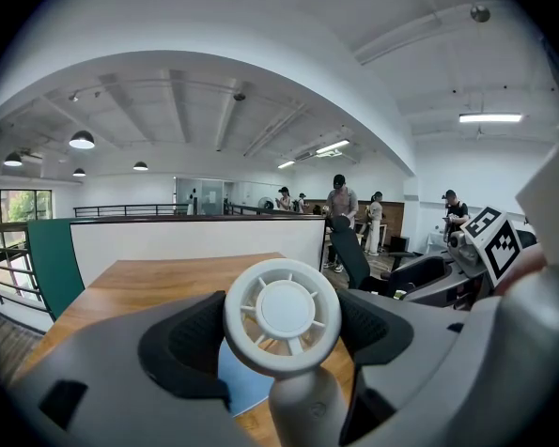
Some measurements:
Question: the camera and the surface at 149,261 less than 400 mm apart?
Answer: nope

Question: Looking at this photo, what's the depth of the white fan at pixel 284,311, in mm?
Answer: ~77 mm

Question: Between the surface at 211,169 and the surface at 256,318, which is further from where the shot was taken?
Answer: the surface at 211,169

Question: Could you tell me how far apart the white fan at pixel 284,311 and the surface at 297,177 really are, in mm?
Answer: ~6240 mm

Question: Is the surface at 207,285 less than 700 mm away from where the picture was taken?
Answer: yep

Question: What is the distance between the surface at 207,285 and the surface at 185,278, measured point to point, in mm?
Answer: ~119 mm

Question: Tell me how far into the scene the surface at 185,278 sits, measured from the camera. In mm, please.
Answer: ~523 mm

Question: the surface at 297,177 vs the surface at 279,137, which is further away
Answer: the surface at 297,177

